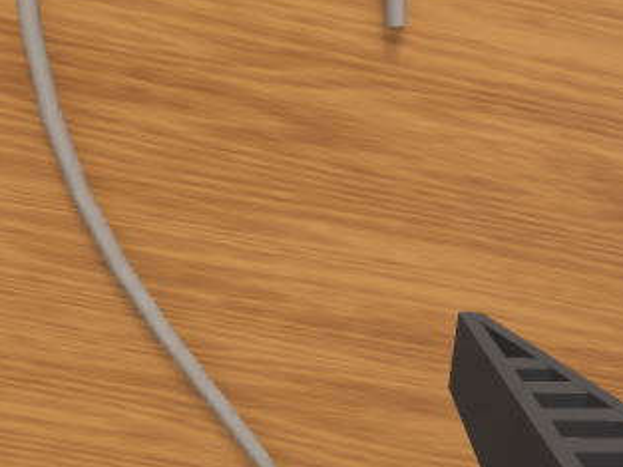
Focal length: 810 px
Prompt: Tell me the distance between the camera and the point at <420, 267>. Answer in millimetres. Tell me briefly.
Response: It's about 224 millimeters away.

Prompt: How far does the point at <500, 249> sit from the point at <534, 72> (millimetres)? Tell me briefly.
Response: About 48 millimeters, straight-line.

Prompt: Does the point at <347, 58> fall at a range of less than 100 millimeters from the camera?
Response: No.

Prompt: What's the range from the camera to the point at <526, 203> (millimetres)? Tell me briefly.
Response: It's about 220 millimeters away.

